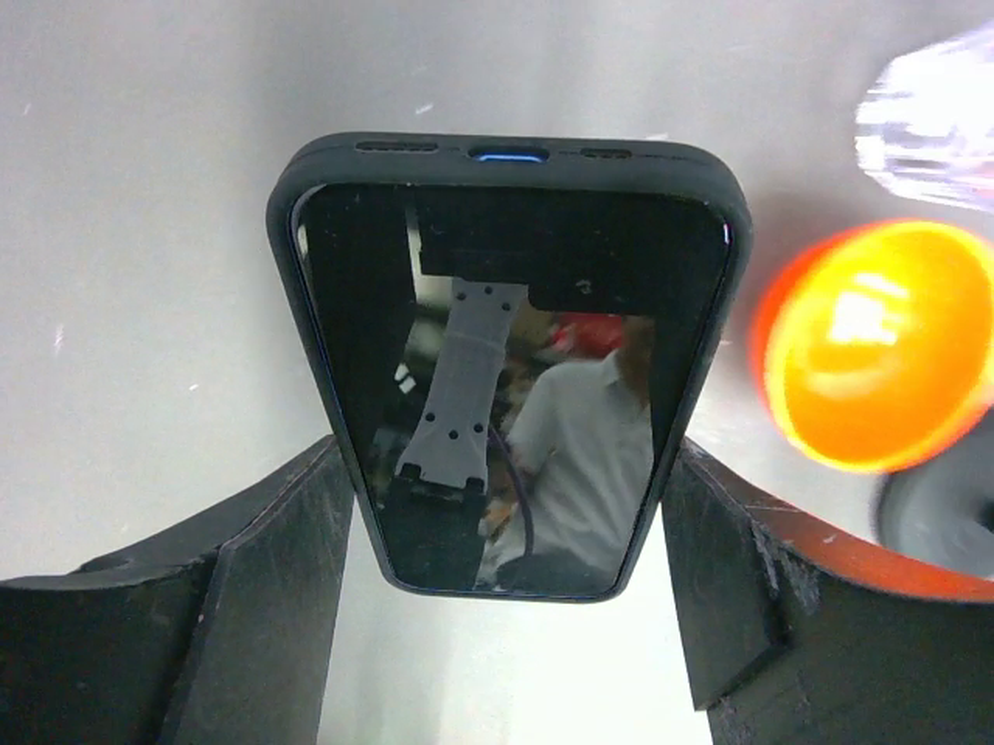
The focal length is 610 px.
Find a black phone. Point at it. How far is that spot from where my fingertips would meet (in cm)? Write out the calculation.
Where the fingertips would meet: pixel (508, 451), depth ≈ 14.9 cm
Black phone: pixel (508, 301), depth ≈ 10.0 cm
Forward = object depth − fingertip depth = 10.0 − 14.9 = -4.9 cm
Right of the fingertips ≈ 0.0 cm
Down from the fingertips ≈ -3.1 cm
Distance = √(forward² + right² + down²) = √((-4.9)² + 0.0² + (-3.1)²) = 5.8 cm
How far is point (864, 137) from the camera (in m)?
0.288
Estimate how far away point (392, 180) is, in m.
0.085
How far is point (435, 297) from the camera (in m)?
0.100
